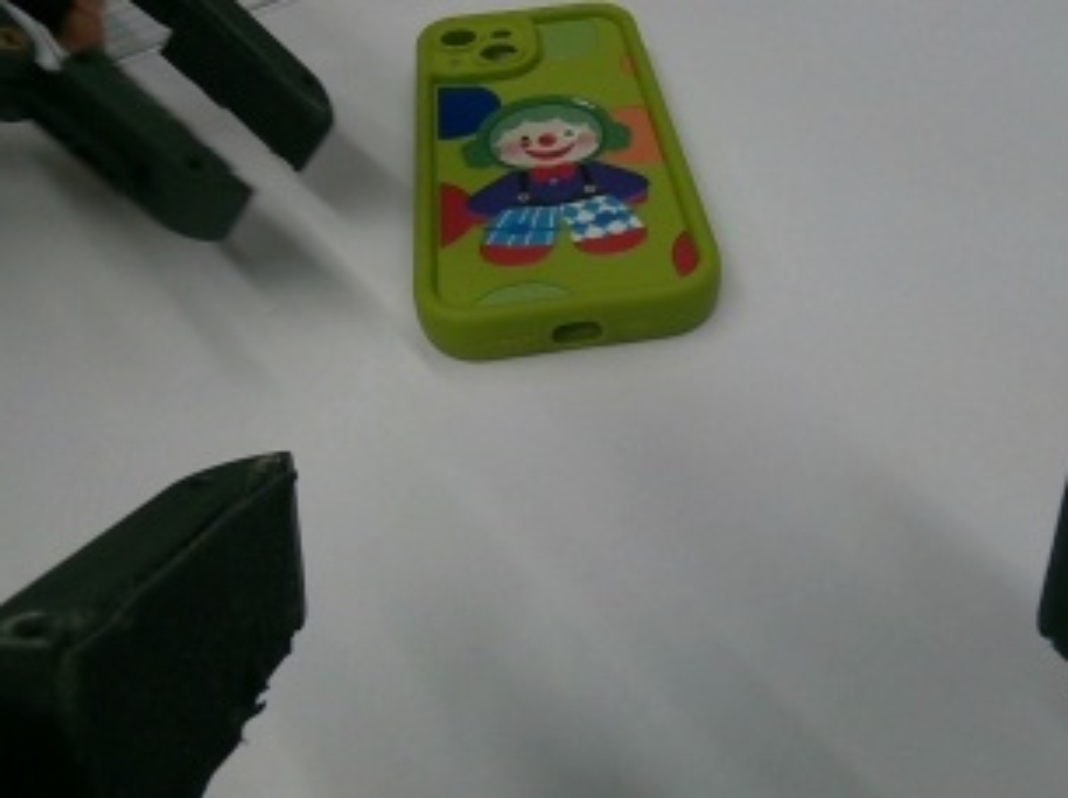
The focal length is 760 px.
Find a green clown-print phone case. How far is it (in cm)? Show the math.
Position in the image: (565, 253)
Edge pixels: (417, 195), (684, 161)
Apparent size = √((684 − 417)² + (195 − 161)²) = 269 px
True size ≈ 7.4 cm
Distance from the camera = focal length × true size ÷ apparent size = 760 × 7.4 ÷ 269 = 20.9 cm
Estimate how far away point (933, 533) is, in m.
0.153
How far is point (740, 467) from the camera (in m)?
0.164
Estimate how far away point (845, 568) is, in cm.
14.9
